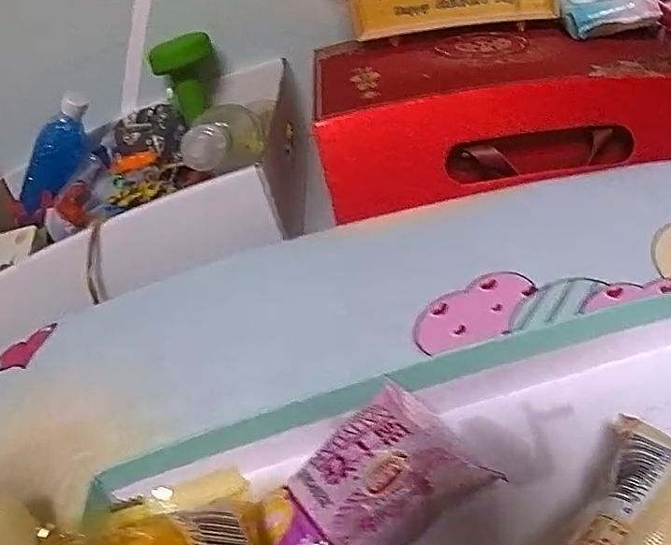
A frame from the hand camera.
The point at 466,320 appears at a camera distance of 282 mm.
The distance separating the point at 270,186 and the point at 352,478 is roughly 280 mm.
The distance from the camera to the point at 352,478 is 180 mm.
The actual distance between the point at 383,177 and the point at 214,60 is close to 341 mm.
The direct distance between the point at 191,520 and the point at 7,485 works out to 214 mm.
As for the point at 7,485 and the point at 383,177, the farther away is the point at 383,177.
